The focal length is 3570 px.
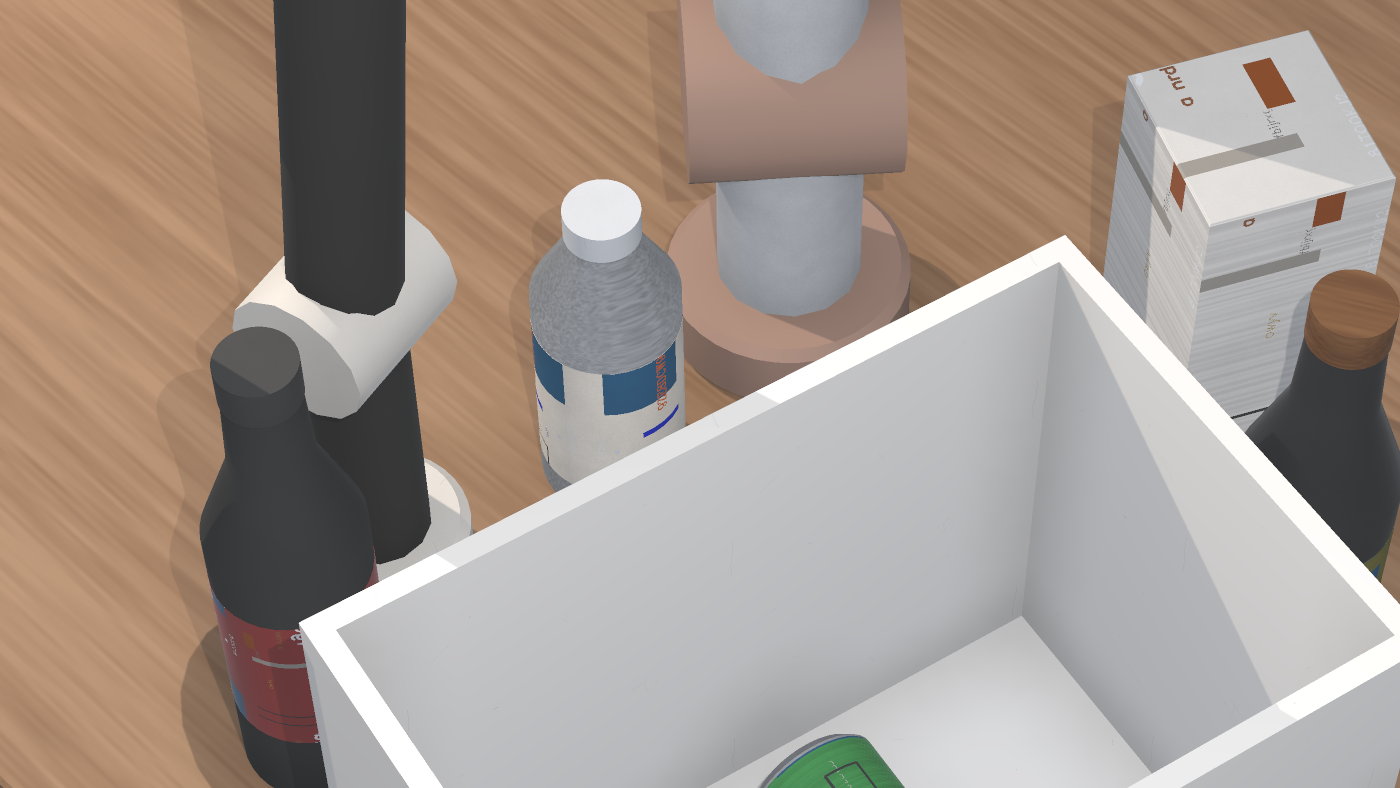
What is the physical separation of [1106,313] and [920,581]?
16.4 centimetres

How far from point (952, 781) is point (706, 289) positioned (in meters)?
0.237

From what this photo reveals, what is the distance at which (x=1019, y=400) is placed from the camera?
1278 millimetres

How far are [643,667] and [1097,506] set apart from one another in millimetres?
175

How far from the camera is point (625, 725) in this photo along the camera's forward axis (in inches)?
50.54

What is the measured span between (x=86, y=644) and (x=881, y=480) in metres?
0.340

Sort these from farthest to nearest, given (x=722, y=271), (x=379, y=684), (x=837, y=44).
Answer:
(x=722, y=271) > (x=837, y=44) > (x=379, y=684)

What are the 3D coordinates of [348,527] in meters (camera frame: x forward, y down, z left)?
(1.248, 0.047, 0.123)

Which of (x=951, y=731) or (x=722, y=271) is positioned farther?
(x=722, y=271)

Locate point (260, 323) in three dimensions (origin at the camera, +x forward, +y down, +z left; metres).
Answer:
(1.265, -0.025, 0.156)

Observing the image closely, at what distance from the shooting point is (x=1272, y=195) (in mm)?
1261

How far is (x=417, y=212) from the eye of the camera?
1.532 metres

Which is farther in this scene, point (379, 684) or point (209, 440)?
point (209, 440)

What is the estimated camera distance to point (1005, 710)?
137.1 cm

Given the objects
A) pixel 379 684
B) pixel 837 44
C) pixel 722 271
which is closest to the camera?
pixel 379 684

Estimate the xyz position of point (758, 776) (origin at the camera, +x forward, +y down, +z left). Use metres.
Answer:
(1.354, 0.145, -0.022)

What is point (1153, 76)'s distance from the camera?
1296 millimetres

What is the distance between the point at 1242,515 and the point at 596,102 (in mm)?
475

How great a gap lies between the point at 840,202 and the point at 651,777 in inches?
9.63

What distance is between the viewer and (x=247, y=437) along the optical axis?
1199 millimetres

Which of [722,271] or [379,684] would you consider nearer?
[379,684]

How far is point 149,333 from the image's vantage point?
1.493 m

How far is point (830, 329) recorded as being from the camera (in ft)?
4.742
